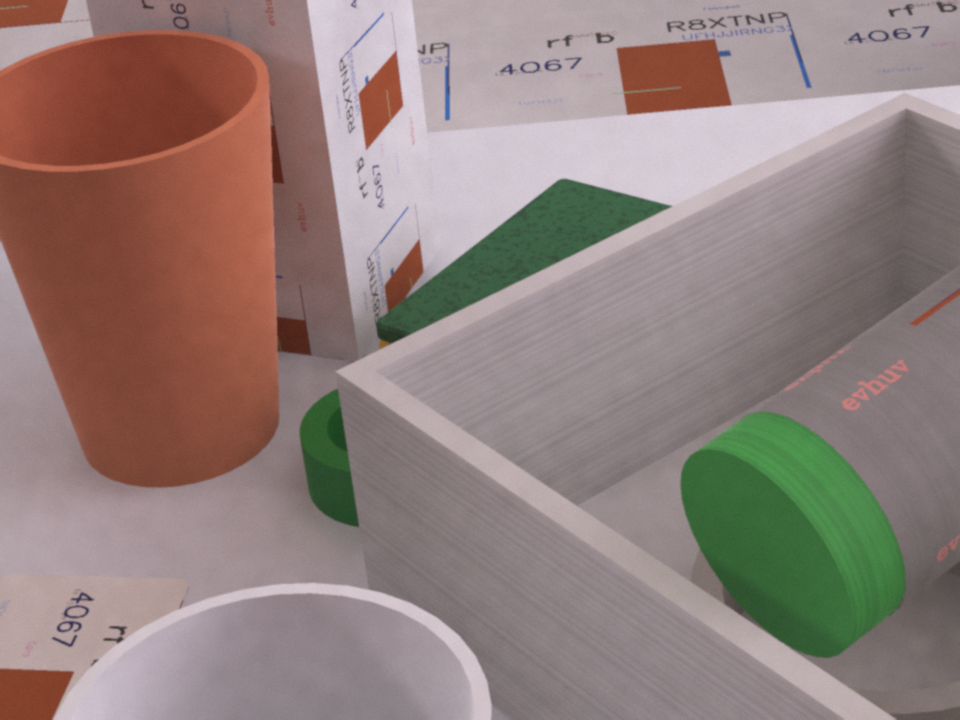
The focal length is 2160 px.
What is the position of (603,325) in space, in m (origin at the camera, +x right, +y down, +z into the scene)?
(0.032, -0.009, 0.567)

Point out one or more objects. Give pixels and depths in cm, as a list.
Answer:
- cup (147, 246): 56.5 cm

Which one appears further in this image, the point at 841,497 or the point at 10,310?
the point at 10,310

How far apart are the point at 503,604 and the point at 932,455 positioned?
114 mm

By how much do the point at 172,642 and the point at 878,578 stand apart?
0.461ft

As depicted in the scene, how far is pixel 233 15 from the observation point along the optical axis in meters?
0.610

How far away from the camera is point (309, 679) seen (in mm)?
419

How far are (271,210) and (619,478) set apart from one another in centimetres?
12.2

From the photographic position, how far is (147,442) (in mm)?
608

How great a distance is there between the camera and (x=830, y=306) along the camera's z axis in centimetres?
62.5

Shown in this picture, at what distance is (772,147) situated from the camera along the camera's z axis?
2.482ft

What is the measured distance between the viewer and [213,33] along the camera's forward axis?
2.020ft

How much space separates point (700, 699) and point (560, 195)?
261mm

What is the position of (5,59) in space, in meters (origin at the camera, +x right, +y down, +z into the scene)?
(-0.535, -0.339, 2.435)

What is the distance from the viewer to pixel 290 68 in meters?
0.613

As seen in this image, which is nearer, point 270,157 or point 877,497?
point 877,497

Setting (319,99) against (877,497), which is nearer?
(877,497)

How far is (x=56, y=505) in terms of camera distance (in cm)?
61.6
